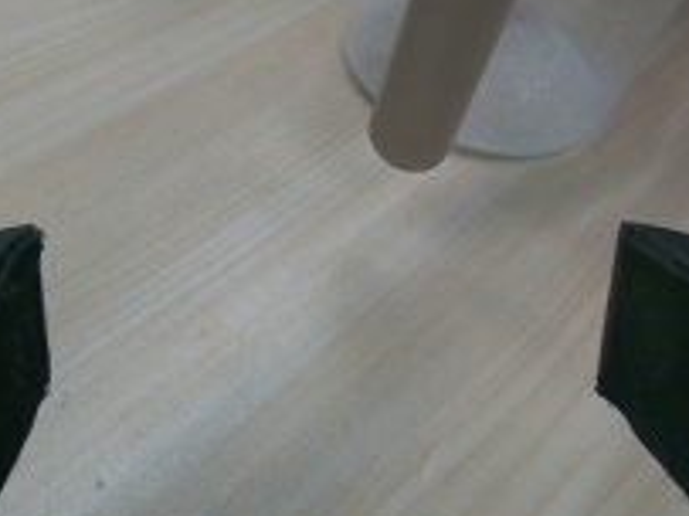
1. Camera-to-spot at pixel (72, 28) range in mm?
197
2. The spot at pixel (487, 130) and the spot at pixel (385, 337): which one is nearer to the camera?
spot at pixel (385, 337)
3. Estimate the real-world distance between the spot at pixel (72, 28) and the spot at pixel (619, 188). Measure in mm.
154
4. The spot at pixel (619, 188) and the spot at pixel (188, 443): which one is nearer to the camera?
spot at pixel (188, 443)
5. Report the depth value at the spot at pixel (507, 39). Measure in mm.
166
6. How far is the spot at pixel (388, 18) away from the spot at pixel (188, 443) in mm?
111
7. In this image, is the spot at pixel (388, 18) over 85 millimetres away from the camera?
yes
